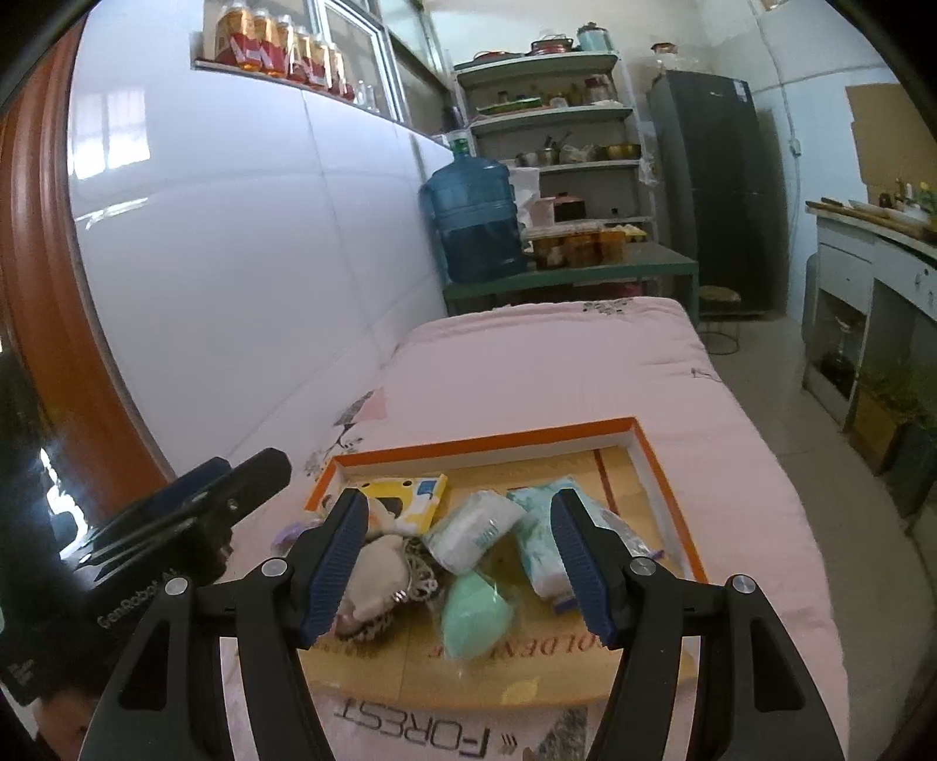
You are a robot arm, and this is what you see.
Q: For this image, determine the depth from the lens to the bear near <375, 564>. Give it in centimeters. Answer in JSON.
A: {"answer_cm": 19.6}
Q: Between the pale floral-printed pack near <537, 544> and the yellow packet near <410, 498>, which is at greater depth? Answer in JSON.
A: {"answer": "yellow packet"}
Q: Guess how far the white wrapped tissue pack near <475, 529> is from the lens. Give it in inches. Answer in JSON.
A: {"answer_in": 7.5}
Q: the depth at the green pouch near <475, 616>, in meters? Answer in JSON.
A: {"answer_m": 0.174}
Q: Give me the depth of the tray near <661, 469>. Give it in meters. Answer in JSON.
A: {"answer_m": 0.239}
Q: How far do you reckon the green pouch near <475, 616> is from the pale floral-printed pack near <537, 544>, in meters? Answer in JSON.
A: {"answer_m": 0.053}
